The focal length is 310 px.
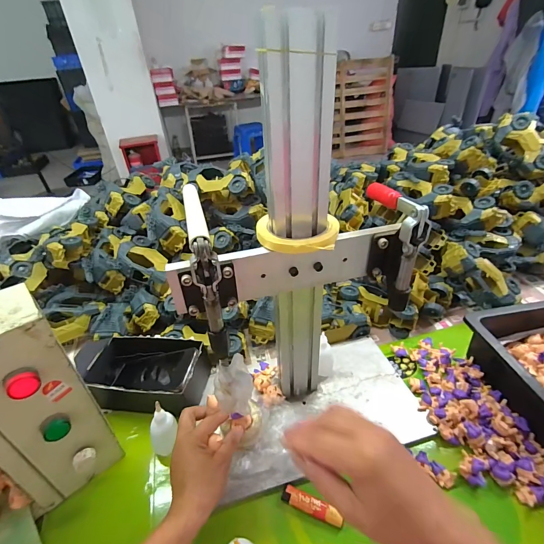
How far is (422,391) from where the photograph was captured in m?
0.52

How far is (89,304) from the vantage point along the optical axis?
0.65 m

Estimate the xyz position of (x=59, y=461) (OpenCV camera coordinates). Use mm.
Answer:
(-267, 237, 387)

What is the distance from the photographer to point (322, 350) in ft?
1.73

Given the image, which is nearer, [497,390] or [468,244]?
[497,390]

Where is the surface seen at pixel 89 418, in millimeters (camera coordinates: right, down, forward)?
(-233, 187, 395)

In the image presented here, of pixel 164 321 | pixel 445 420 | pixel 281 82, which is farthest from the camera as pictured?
pixel 164 321

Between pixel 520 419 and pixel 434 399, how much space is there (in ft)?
0.37

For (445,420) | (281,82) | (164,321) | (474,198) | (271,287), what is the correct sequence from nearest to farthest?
(281,82), (271,287), (445,420), (164,321), (474,198)

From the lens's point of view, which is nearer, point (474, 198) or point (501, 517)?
point (501, 517)

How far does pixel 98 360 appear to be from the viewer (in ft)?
1.75

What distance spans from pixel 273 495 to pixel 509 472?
30.3 cm

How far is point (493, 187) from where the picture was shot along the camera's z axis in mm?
677

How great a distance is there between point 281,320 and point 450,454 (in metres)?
0.32

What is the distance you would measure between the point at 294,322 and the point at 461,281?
43.8 centimetres

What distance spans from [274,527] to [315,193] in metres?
0.41

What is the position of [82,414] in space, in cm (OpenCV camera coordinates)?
(-23.6, 17.7, 38.5)

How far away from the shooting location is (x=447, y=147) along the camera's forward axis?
0.78 metres

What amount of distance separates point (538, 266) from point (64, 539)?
39.24 inches

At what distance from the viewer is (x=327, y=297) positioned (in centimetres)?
66.0

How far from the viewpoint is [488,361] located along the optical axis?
0.52m

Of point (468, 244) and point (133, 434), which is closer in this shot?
point (133, 434)

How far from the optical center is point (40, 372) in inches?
12.90
